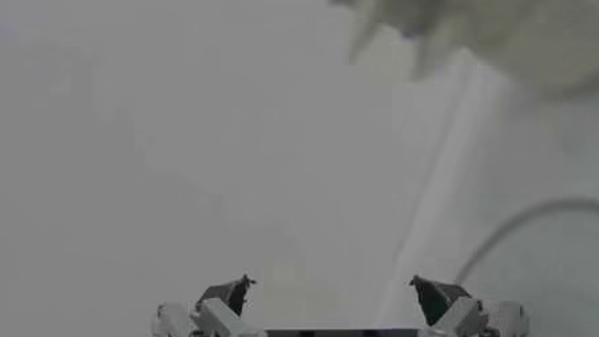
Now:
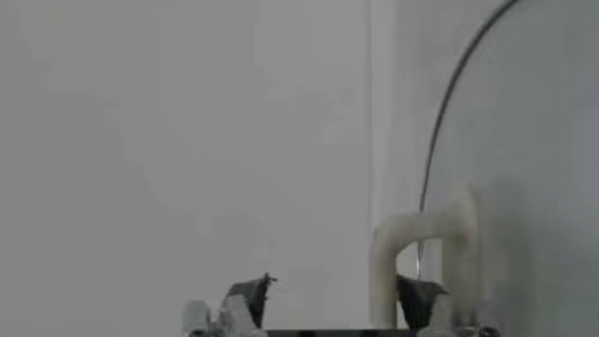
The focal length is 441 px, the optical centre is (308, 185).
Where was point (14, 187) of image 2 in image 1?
[118, 136]
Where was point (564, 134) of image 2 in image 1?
[582, 301]
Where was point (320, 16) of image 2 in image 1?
[412, 99]
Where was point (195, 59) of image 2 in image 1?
[302, 93]
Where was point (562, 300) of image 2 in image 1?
out of view
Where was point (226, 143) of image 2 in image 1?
[299, 168]
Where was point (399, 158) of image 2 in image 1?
[439, 242]
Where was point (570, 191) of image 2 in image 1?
out of view
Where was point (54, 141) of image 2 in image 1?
[165, 112]
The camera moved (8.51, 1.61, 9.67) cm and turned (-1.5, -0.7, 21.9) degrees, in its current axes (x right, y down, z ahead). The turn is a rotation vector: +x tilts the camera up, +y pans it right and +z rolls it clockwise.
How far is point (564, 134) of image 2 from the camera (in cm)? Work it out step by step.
Match in image 1: (582, 301)
Lens distortion: small
Without the rotation = (582, 301) rotated by (1.5, 0.7, -21.9) degrees = (610, 178)
Parallax in x = 610 - 564 = 46 px
Pixels from centre = 610 - 308 = 302 px
Depth = (focal length * move right - pixels from centre * move ahead) / parallax = (441 * 8.51 - 302 * 9.67) / 46 = (3752.91 - 2920.34) / 46 = 832.57 / 46 = 18.1 cm
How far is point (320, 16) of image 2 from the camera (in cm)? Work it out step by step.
Match in image 1: (412, 99)
Lens distortion: small
Without the rotation = (412, 99) rotated by (1.5, 0.7, -21.9) degrees = (376, 53)
Parallax in x = 376 - 320 = 56 px
Pixels from centre = 376 - 308 = 68 px
Depth = (focal length * move right - pixels from centre * move ahead) / parallax = (441 * 8.51 - 68 * 9.67) / 56 = (3752.91 - 657.56) / 56 = 3095.35 / 56 = 55.3 cm
